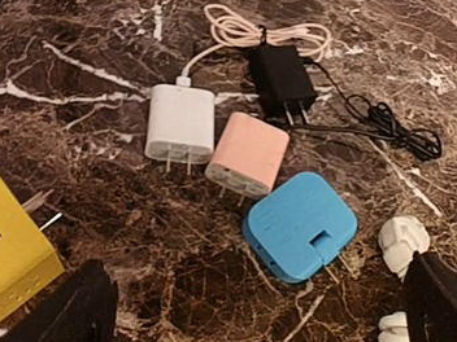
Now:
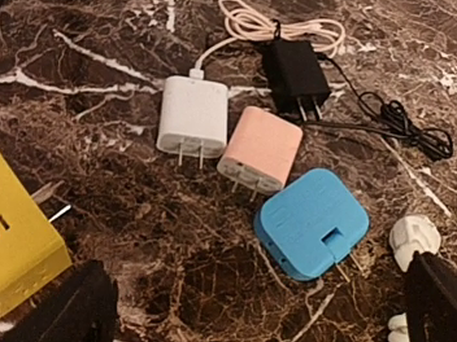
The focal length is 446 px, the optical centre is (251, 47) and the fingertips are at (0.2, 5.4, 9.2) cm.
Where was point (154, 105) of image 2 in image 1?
[142, 113]
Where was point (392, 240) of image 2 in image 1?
[381, 241]
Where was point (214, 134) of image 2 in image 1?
[201, 140]
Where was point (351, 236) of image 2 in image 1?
[339, 238]
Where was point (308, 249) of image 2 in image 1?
[296, 252]
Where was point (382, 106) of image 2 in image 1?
[369, 109]
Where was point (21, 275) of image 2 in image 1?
[14, 281]
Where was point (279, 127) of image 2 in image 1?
[266, 132]
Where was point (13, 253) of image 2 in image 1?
[6, 260]
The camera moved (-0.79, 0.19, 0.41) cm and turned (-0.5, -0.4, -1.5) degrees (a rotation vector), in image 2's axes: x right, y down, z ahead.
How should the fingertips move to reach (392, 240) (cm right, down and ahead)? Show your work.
Same point in image 1: (381, 241)
Lens distortion: too large to triangulate
Estimated depth ≈ 26.7 cm
Right of the camera ≈ 9.4 cm
Down from the camera ≈ 12.8 cm
From the fingertips = (right, down, depth) − fingertips = (9.4, 12.8, 26.7) − (0.2, 5.4, 9.2) = (9.2, 7.4, 17.5) cm
Is that point where the fingertips would close? no
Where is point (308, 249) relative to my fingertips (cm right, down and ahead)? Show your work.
Same point in image 1: (296, 252)
Lens distortion: too large to triangulate
Estimated depth ≈ 24.2 cm
Right of the camera ≈ 3.3 cm
Down from the camera ≈ 11.9 cm
From the fingertips = (right, down, depth) − fingertips = (3.3, 11.9, 24.2) − (0.2, 5.4, 9.2) = (3.1, 6.5, 15.0) cm
Is that point where the fingertips would close? no
